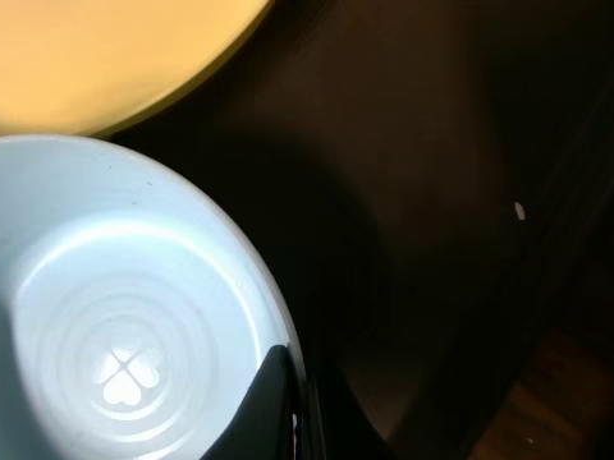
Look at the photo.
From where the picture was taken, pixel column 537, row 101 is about 0.13m away.
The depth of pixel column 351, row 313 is 0.13m.
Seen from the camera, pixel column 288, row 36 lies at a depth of 0.14m.
